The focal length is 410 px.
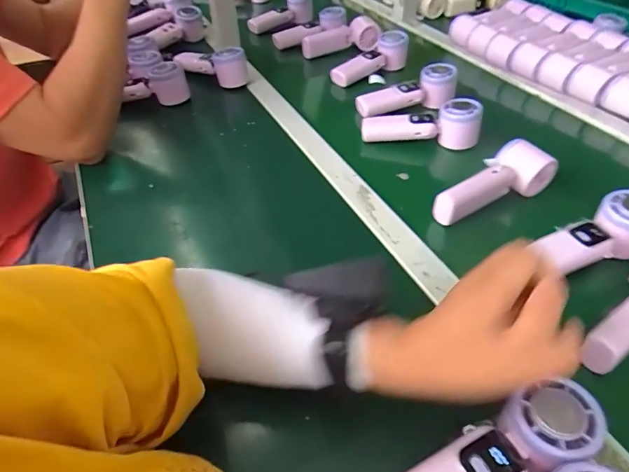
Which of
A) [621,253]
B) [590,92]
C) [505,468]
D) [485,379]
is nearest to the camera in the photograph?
[485,379]

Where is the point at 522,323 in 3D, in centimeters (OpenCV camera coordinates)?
(12.0, 5.1, 23.6)

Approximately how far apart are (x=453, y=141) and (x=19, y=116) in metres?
0.57

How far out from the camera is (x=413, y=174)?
64.0 cm

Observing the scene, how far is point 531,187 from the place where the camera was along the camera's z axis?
50.8 cm

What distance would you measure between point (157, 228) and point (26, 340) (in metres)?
0.41

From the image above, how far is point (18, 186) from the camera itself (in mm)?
733

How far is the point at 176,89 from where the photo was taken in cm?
70.2

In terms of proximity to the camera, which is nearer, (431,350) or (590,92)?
(431,350)

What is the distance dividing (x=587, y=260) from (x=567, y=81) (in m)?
0.40

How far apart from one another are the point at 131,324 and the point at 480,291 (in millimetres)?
210

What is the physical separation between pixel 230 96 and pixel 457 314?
60.0cm

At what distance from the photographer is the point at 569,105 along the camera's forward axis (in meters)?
0.68

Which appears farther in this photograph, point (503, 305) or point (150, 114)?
point (150, 114)

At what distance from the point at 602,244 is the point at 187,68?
28.04 inches

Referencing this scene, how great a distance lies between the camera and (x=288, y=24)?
91.3 cm

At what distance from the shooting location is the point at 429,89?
0.65 metres

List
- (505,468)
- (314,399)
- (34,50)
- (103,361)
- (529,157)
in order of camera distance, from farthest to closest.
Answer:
(34,50) > (529,157) > (314,399) > (505,468) > (103,361)

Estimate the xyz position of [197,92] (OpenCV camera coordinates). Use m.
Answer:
(-0.217, -0.267, 0.762)

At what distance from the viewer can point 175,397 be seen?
0.27 meters

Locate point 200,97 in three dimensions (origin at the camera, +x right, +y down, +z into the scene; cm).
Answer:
(-20.9, -25.3, 75.0)

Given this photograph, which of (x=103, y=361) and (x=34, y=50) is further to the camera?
(x=34, y=50)

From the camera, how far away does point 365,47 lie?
822 millimetres
